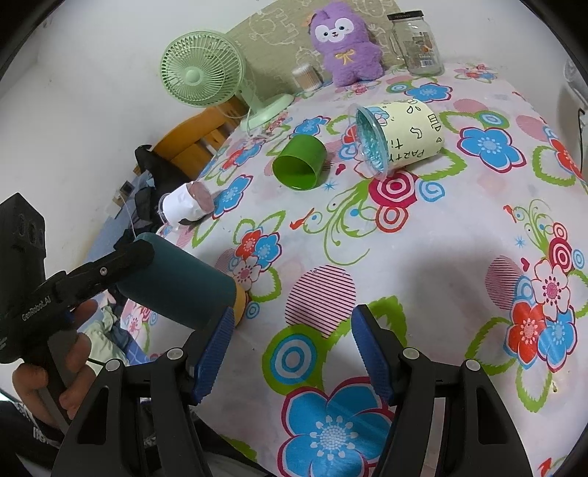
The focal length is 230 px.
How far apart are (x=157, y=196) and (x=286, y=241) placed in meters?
0.945

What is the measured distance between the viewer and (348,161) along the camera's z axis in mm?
242

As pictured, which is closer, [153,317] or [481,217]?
[481,217]

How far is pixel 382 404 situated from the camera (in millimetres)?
106

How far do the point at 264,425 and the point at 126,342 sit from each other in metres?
1.228

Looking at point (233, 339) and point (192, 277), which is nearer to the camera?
point (192, 277)

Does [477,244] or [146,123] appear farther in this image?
[146,123]

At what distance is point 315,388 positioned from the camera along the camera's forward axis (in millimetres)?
133

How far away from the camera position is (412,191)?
0.176 m

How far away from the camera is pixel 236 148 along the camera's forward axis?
0.489 meters

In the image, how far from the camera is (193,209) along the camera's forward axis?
1.056 ft

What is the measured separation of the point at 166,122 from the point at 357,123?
0.955 m

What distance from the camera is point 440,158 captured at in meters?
0.175

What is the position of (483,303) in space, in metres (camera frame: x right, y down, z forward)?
(0.120, 0.033, 0.102)

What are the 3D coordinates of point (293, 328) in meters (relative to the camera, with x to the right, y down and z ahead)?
(0.001, 0.060, 0.168)

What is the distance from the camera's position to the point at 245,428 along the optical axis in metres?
0.135

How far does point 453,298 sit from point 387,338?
0.071 m
